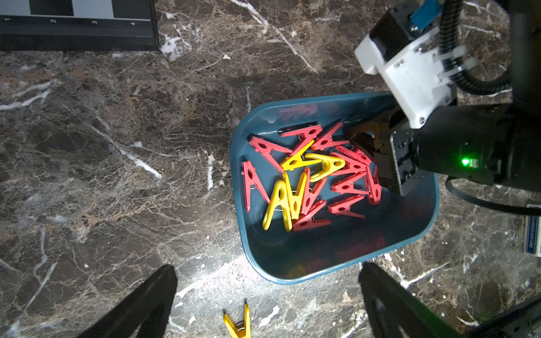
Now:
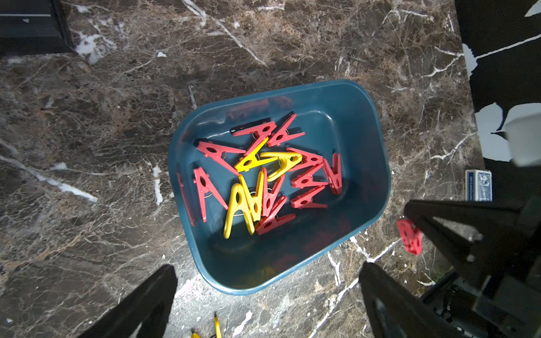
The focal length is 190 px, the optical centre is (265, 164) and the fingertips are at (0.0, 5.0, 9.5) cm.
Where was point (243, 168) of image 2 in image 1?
[289, 167]
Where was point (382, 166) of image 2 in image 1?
[430, 184]
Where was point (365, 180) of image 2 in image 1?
[408, 196]
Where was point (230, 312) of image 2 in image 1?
[259, 302]
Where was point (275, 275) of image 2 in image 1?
[305, 274]
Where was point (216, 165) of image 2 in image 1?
[264, 160]
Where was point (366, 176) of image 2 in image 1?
[409, 192]
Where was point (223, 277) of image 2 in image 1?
[262, 263]
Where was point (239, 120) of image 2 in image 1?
[289, 121]
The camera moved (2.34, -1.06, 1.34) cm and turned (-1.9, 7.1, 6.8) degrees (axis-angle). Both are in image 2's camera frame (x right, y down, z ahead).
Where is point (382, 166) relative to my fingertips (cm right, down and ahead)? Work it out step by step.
Same point in image 1: (430, 184)
Lens distortion: small
Corrected for the turn = (430, 184) rotated by (1.9, -7.1, -6.8) degrees = (393, 160)
Shift in x = 393 − 382 = 11 px
Pixels from centre = 393 − 265 = 128 px
Depth = (focal length × move right − pixels from centre × move ahead) ÷ shift = (190 × 2.34 − 128 × 1.34) ÷ 11 = (444.6 − 171.52) ÷ 11 = 273.08 ÷ 11 = 24.8 cm
Right of the camera = (x − centre x) × depth ÷ focal length = (382 − 265) × 24.8 ÷ 190 = 15.3 cm
Down from the camera = (y − centre y) × depth ÷ focal length = (166 − 164) × 24.8 ÷ 190 = 0.3 cm
Offset = (right, down, depth) − fingertips = (15.3, 0.3, 24.8) − (0.0, 5.0, 9.5) = (15.3, -4.7, 15.3) cm
Between the fingers? no
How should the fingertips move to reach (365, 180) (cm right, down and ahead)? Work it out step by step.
Same point in image 1: (408, 196)
Lens distortion: small
Corrected for the turn = (408, 196) rotated by (1.9, -7.1, -6.8) degrees = (376, 173)
Shift in x = 376 − 365 = 11 px
Pixels from centre = 376 − 265 = 111 px
Depth = (focal length × move right − pixels from centre × move ahead) ÷ shift = (190 × 2.34 − 111 × 1.34) ÷ 11 = (444.6 − 148.74) ÷ 11 = 295.86 ÷ 11 = 26.9 cm
Right of the camera ≈ 14.2 cm
Down from the camera ≈ 2.1 cm
Offset = (right, down, depth) − fingertips = (14.2, 2.1, 26.9) − (0.0, 5.0, 9.5) = (14.2, -2.9, 17.4) cm
Between the fingers? no
